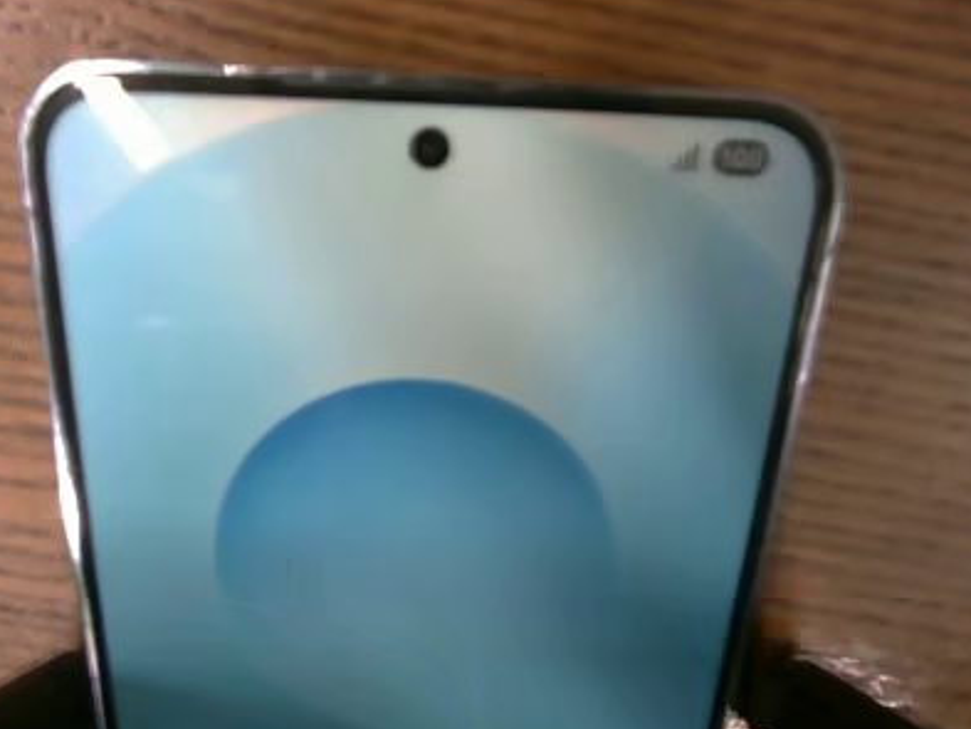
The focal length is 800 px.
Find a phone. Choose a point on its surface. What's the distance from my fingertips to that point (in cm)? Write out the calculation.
Where the fingertips would meet: at (437, 696), depth ≈ 9.5 cm
Phone: at (431, 302), depth ≈ 7.1 cm
Ahead = object depth - fingertip depth = 7.1 - 9.5 = -2.4 cm
Right of the fingertips ≈ 0.0 cm
Down from the fingertips ≈ -4.3 cm
Distance = sqrt(ahead^2 + right^2 + down^2) = sqrt((-2.4)^2 + 0.0^2 + (-4.3)^2) = 4.9 cm
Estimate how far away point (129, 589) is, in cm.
8.0
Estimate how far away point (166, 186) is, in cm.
6.9
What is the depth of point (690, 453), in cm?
7.7
